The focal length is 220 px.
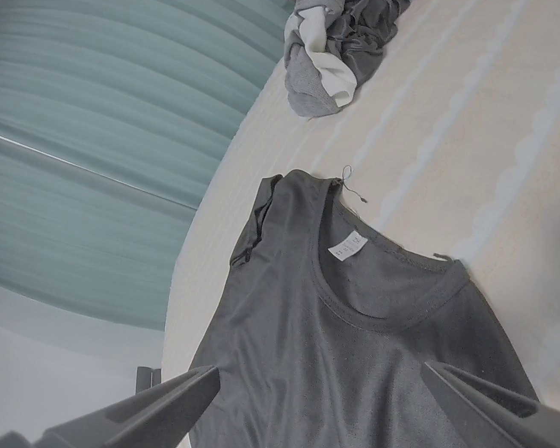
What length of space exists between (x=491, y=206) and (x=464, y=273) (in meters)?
0.048

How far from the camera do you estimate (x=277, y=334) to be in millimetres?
226

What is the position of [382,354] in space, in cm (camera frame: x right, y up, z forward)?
(6.8, -8.7, 12.3)

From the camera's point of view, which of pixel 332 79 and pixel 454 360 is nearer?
pixel 454 360

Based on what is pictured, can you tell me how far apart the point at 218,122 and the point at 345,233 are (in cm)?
153.9

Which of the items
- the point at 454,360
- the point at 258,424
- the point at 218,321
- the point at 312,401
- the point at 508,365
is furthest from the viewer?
the point at 218,321

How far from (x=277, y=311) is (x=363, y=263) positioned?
0.406 feet

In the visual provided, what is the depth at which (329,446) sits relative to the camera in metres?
0.117

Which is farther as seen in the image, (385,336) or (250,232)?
(250,232)

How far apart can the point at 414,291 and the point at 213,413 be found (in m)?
0.394

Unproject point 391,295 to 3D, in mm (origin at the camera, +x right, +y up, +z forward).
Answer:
(78, -49, 138)

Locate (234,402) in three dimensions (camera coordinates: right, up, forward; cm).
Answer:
(-7.3, -24.6, 25.3)

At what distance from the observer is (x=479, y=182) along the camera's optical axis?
4.43 inches

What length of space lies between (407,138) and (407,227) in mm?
92

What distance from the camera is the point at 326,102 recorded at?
0.299 m

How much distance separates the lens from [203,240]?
0.833 m

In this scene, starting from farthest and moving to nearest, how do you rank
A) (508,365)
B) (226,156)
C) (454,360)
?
(226,156) → (454,360) → (508,365)

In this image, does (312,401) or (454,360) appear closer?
(454,360)

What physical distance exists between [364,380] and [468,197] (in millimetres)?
146

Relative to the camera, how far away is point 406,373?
103mm

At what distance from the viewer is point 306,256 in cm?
22.8

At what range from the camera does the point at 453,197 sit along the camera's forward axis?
127 millimetres

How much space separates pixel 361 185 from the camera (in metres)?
0.212
